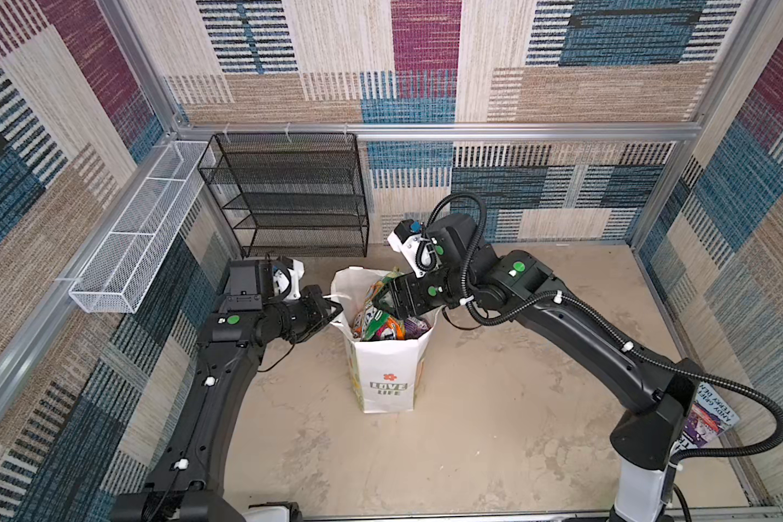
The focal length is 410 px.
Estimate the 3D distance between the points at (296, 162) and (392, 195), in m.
0.264
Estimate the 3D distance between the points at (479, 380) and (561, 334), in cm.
47.6
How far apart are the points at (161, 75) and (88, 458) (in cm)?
75.6
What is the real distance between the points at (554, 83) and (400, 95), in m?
0.342
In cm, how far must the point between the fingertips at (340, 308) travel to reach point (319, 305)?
10.3
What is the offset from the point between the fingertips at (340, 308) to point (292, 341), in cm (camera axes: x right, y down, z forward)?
-7.1, 5.6, -6.6
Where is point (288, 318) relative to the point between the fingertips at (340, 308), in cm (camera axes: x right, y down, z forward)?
-5.6, 1.1, -13.4
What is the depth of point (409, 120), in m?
0.977
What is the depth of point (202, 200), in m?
1.082
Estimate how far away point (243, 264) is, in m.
0.591
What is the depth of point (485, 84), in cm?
91.4
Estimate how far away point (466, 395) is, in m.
0.933
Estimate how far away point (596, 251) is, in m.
1.241
